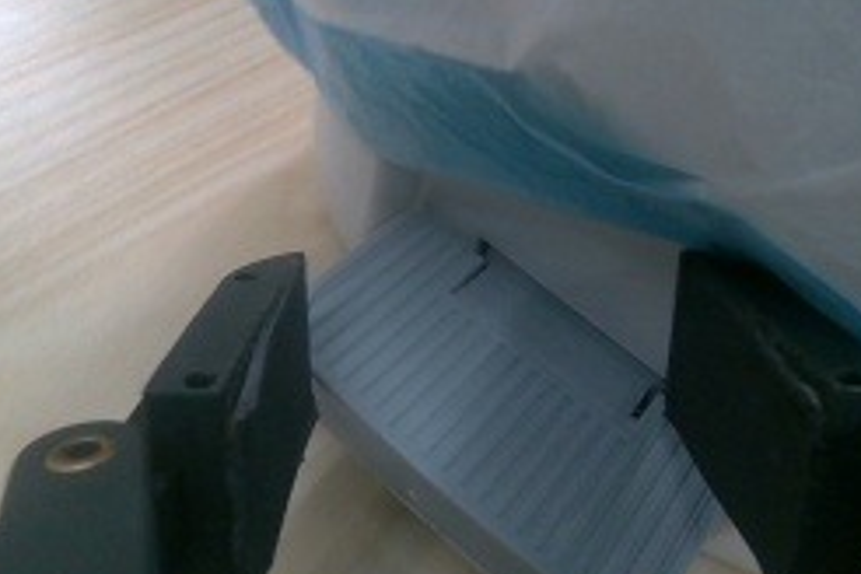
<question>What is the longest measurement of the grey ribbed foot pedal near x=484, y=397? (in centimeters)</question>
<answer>6.5 cm.</answer>
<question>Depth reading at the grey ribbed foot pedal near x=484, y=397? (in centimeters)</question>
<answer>10.8 cm.</answer>
